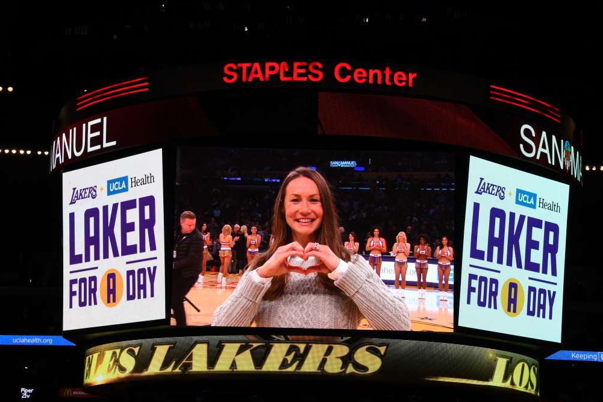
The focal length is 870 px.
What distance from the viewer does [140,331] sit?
49.7 ft

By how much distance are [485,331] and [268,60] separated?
595 centimetres

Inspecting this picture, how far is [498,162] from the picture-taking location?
1518cm

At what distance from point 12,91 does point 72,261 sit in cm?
1185

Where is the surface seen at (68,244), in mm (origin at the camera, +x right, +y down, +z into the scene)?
(-4248, 793, 15924)

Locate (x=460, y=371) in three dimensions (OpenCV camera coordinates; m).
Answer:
(2.76, 2.95, 14.93)

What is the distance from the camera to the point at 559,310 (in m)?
15.7

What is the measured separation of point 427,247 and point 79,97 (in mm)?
7048

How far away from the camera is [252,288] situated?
577 inches

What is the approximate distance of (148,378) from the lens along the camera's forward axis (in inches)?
592

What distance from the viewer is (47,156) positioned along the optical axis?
32.4m

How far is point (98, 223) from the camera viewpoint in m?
15.5

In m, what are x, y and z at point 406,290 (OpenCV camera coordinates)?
(1.72, 1.47, 14.15)

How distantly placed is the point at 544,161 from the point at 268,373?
244 inches

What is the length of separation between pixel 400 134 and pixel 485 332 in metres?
3.70

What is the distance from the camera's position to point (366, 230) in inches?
578

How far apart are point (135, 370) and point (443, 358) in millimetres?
5361

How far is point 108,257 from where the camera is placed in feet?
50.4
